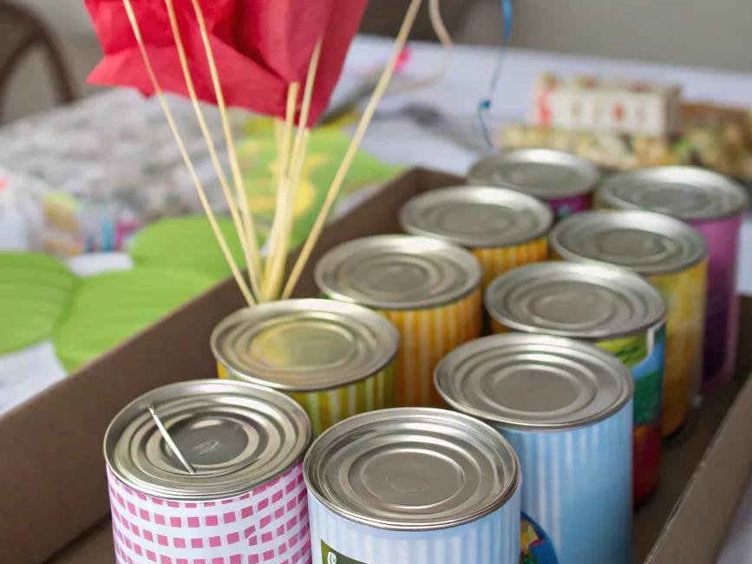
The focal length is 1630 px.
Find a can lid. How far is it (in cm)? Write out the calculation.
Position in the image: (411, 468)
Opposite edges: (304, 468), (520, 473)
Size in pixels = √((520 - 304)² + (473 - 468)²) = 216 px
Real size ≈ 7.8 cm
Distance = focal length × real size / size in pixels = 1630 × 7.8 / 216 = 58.9 cm
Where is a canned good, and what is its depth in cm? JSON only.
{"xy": [214, 547], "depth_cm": 57.2}
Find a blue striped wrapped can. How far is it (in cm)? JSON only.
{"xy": [558, 470], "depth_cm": 60.9}
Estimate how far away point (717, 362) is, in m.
0.821
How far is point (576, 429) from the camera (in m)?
0.605
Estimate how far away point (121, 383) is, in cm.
73.9
